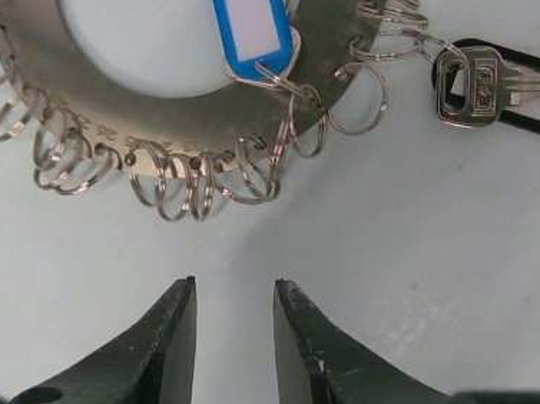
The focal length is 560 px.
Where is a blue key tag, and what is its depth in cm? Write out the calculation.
Position in the image: (249, 3)
Endpoints: (217, 18), (284, 1)
Span in pixels = sqrt((284 - 217)**2 + (18 - 1)**2) = 69 px
Physical span ~ 2.2 cm
Distance = focal length * physical span / span in pixels = 560 * 2.2 / 69 = 17.9 cm
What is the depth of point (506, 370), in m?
0.18
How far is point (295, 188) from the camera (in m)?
0.18
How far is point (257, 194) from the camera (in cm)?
18.3
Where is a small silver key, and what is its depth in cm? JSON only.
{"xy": [497, 88], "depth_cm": 17.0}
